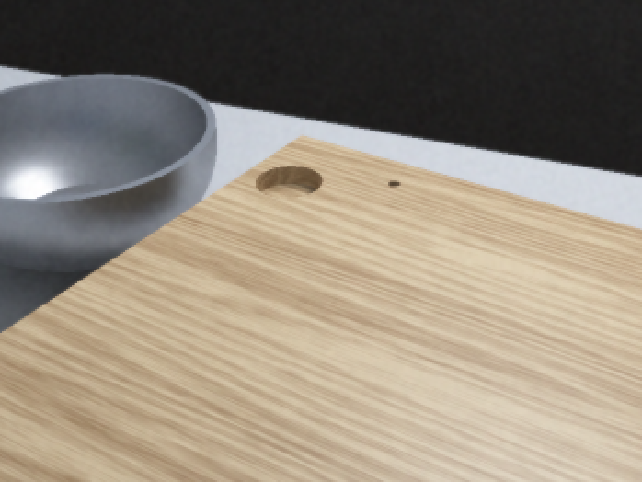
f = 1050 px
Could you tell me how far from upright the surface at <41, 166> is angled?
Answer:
about 43°
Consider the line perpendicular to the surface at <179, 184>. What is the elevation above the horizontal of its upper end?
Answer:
about 4°
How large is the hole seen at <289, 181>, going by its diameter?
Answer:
about 2.4 cm
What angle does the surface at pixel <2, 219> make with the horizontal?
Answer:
about 87°
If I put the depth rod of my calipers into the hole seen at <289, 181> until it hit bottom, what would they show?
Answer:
about 0.8 cm
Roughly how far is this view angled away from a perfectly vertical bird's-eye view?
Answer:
about 58°
